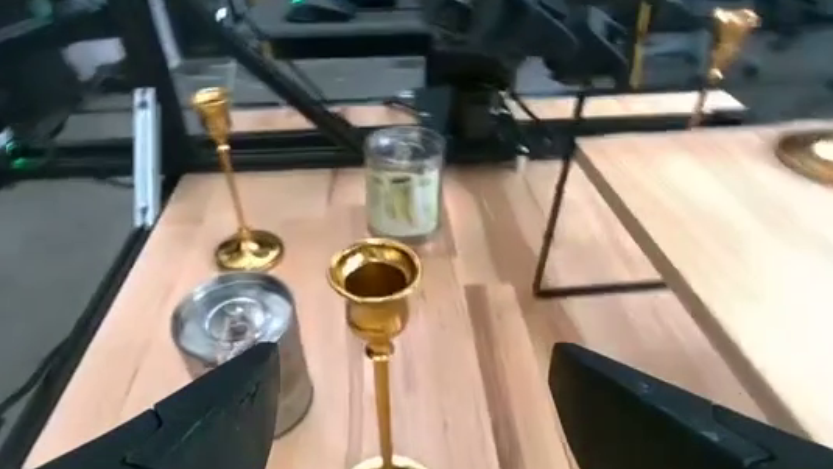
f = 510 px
the silver tin at [237, 313] left-right relation to gripper ... Left
the tall gold candle stick holder at [735, 22] in-plane end effector correction ... 0.27 m right; 0.10 m up
forward gap from the fingertips along the gripper's axis to the tall gold candle stick holder at [735, 22] ... 0.34 m
the silver tin at [237, 313] offset from the gripper tips along pointing direction ... 0.19 m
